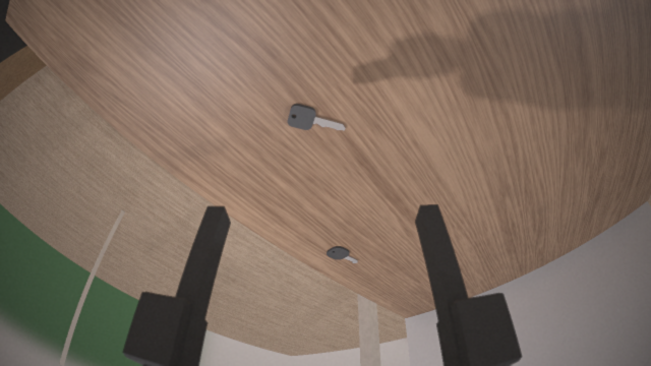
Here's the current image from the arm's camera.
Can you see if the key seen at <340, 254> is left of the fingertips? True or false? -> false
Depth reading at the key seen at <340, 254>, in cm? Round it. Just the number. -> 34
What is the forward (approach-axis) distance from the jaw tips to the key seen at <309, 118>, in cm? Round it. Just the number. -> 10
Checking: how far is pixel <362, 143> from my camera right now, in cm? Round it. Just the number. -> 22
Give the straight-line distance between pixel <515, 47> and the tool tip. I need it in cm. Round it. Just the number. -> 19
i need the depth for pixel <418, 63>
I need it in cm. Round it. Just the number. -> 17
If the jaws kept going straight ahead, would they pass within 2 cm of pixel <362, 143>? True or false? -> false
